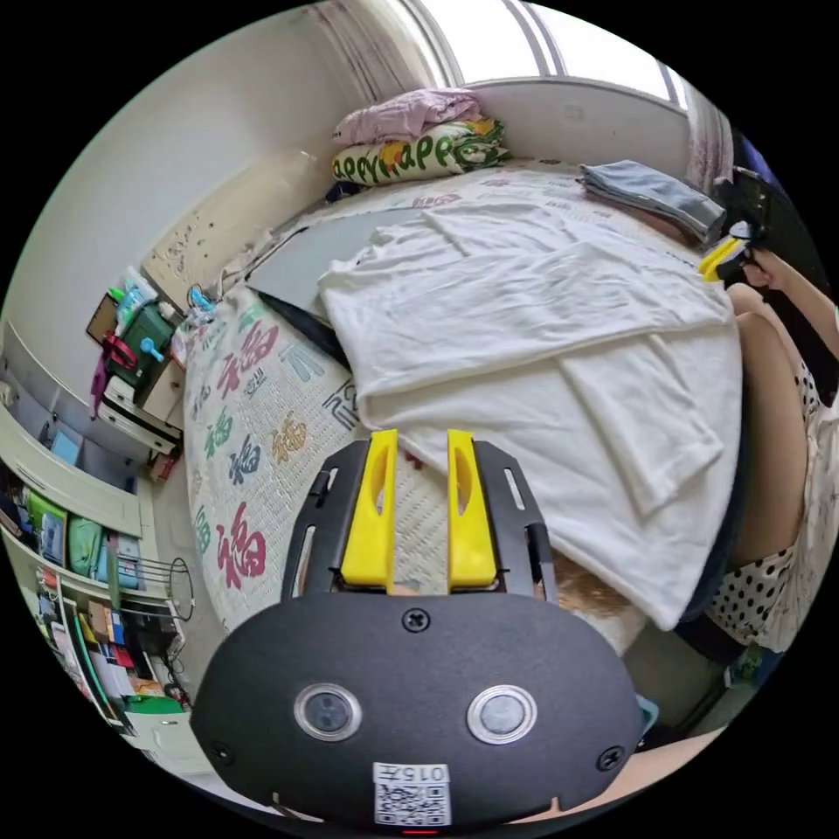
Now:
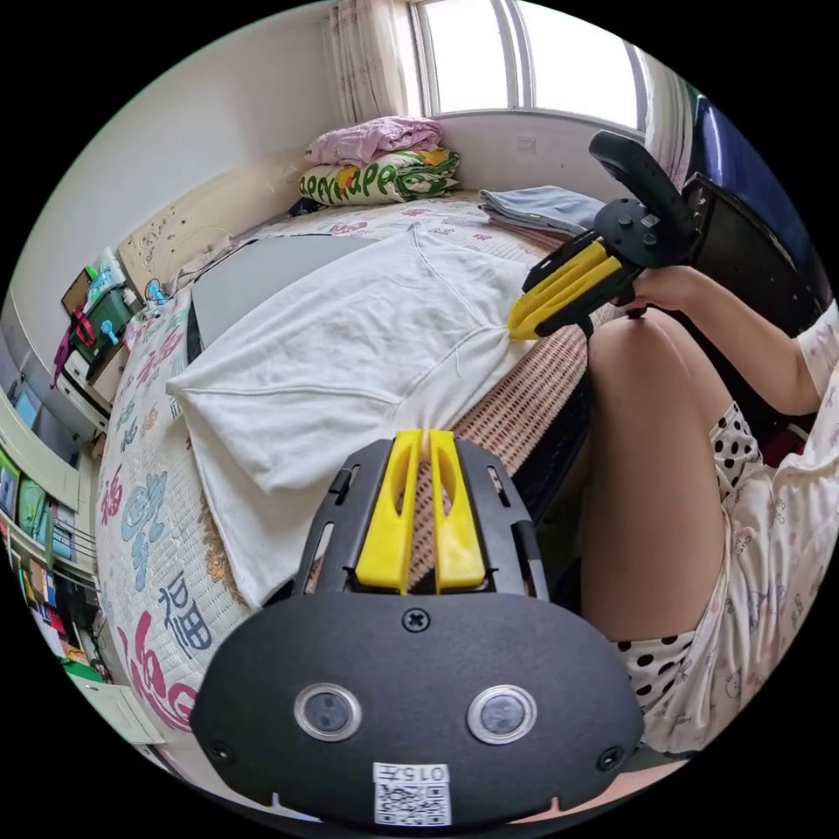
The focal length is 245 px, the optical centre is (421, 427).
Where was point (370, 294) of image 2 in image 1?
[598, 279]
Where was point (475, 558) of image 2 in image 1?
moved
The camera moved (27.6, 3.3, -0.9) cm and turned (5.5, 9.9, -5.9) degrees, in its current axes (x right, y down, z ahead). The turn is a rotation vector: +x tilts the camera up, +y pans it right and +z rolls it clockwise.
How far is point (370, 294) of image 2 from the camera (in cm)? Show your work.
Same point in image 1: (598, 279)
Lens distortion: too large to triangulate
Depth by eye ~ 30.5 cm
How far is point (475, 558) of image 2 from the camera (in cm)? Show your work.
Same point in image 1: it moved, so can't triangulate
Depth by eye ~ 6.5 cm
